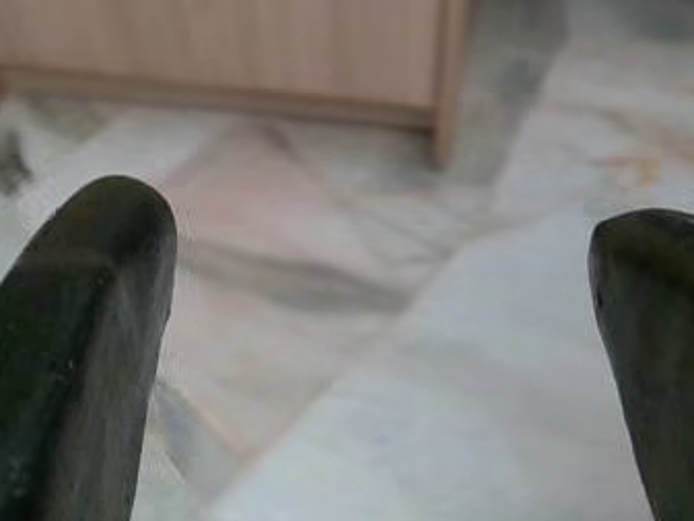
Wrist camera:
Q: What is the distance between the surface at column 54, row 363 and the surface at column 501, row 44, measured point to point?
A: 102.7 cm
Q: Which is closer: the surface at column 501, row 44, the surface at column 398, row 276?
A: The surface at column 398, row 276
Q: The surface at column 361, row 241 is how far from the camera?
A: 85.5 cm
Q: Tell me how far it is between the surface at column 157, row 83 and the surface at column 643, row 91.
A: 56.1 cm
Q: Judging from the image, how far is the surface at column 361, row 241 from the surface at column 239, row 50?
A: 22.9 cm
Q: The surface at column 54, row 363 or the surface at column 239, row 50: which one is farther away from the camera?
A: The surface at column 239, row 50
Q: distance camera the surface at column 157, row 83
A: 89.6 cm
